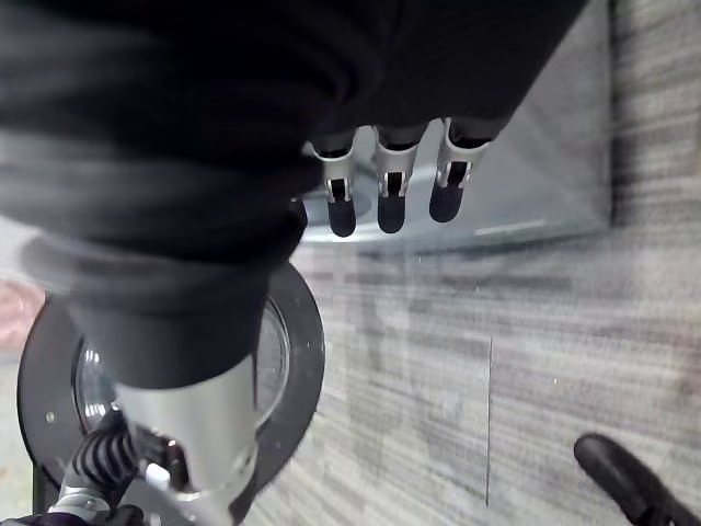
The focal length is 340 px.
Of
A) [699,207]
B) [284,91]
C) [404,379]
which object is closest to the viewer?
[284,91]

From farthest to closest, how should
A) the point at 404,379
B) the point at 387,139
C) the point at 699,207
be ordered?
the point at 404,379 > the point at 699,207 > the point at 387,139

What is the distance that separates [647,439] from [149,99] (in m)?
0.628

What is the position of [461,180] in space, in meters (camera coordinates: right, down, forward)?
(0.059, -0.046, 0.160)

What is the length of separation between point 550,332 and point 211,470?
56.4cm

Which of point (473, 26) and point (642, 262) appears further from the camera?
point (642, 262)

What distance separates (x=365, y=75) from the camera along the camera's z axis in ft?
0.222

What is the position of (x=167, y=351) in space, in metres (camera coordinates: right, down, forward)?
(-0.039, 0.017, 0.081)

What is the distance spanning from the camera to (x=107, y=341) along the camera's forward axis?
78mm

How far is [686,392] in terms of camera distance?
415 mm

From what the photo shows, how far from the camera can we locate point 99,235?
6.1 centimetres

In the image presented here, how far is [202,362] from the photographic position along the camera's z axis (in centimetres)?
8.7

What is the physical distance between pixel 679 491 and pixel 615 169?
0.414 m

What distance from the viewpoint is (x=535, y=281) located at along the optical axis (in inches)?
21.75

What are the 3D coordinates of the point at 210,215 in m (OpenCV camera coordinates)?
(-0.023, -0.012, 0.064)

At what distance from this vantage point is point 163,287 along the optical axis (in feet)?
0.224

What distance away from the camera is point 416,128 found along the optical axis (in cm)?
12.1

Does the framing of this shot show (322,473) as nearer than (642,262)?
No

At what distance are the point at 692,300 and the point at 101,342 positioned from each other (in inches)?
23.15

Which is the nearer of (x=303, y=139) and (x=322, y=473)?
(x=303, y=139)

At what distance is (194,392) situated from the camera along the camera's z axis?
3.62 inches

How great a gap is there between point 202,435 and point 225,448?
0.47 inches

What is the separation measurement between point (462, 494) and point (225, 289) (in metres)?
0.745
